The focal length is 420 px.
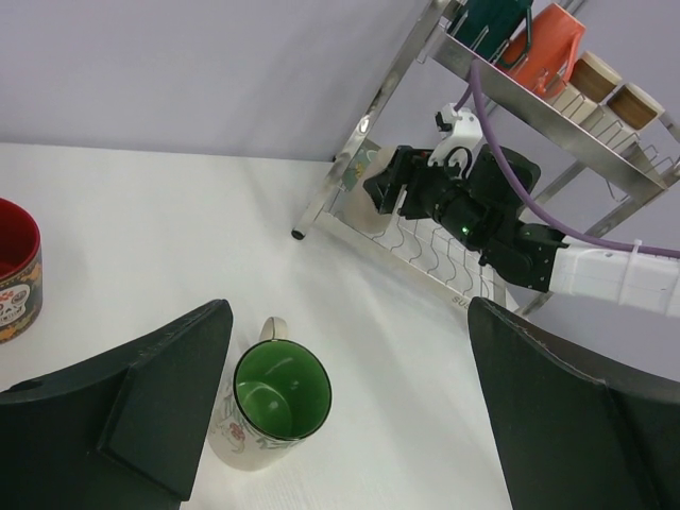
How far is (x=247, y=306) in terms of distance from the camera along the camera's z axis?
565 millimetres

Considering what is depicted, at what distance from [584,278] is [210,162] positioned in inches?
22.87

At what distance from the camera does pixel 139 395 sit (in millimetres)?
88

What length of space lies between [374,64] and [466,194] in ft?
1.175

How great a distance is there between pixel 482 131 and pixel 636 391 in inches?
17.62

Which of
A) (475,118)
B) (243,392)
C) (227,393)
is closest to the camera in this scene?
(227,393)

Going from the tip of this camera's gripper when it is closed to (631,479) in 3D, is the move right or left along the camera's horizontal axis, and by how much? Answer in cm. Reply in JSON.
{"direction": "right", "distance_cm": 4.3}

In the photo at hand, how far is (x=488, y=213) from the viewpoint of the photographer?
0.470 m

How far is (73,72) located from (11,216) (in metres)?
0.236

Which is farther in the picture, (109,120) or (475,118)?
(109,120)

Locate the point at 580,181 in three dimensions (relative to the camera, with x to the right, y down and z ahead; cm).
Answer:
(46.4, -14.7, 81.2)

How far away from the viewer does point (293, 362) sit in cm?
45.1

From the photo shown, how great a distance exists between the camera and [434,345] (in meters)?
0.686

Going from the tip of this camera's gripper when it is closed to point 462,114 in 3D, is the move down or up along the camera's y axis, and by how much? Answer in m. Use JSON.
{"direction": "up", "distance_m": 0.191}

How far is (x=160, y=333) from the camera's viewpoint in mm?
109

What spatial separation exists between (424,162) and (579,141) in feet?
0.614

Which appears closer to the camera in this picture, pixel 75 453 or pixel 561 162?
pixel 75 453

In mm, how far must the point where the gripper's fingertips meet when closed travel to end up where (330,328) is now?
468

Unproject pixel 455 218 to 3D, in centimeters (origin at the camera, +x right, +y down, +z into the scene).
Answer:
(13.2, -4.5, 49.9)

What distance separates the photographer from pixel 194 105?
2.073 feet

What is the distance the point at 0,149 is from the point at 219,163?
29.3cm

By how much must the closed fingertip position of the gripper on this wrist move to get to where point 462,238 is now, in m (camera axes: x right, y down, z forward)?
(0.138, -0.040, 0.343)

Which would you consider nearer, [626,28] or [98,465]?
[98,465]

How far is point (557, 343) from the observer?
9.7 centimetres

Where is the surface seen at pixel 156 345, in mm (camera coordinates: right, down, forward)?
(-46, 22, 100)

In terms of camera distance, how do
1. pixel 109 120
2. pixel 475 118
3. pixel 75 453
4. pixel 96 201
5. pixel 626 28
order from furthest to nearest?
pixel 626 28
pixel 109 120
pixel 96 201
pixel 475 118
pixel 75 453

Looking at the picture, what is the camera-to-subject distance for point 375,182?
1.961 ft
